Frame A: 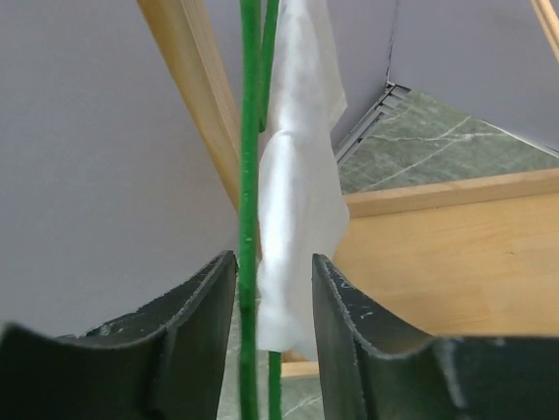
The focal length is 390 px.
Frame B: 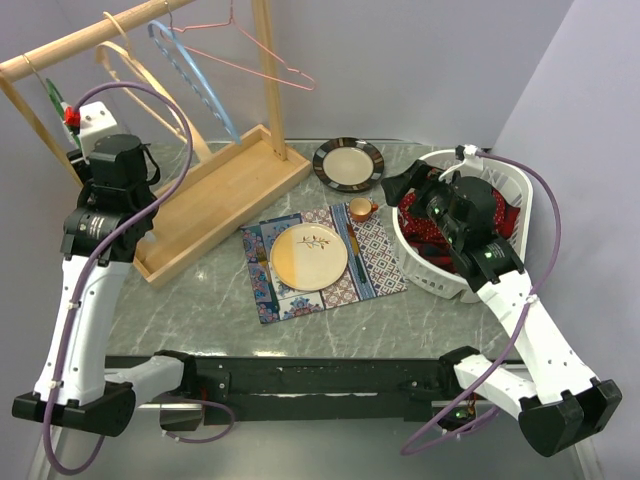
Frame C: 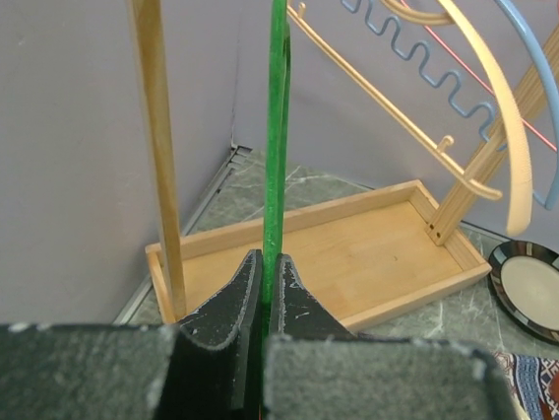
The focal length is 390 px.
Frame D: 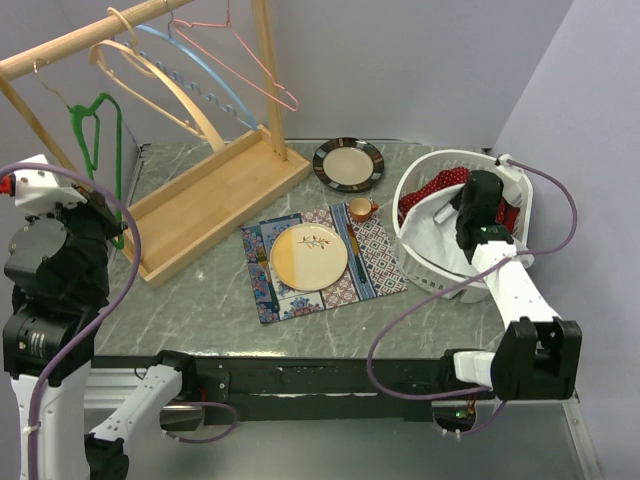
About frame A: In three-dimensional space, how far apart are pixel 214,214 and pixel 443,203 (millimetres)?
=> 337 mm
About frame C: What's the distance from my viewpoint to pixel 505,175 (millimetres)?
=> 740 mm
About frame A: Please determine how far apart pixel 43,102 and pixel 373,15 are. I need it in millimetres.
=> 464 mm
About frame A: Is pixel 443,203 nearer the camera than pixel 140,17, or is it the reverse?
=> pixel 140,17
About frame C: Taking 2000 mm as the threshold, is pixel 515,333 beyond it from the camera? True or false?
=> false
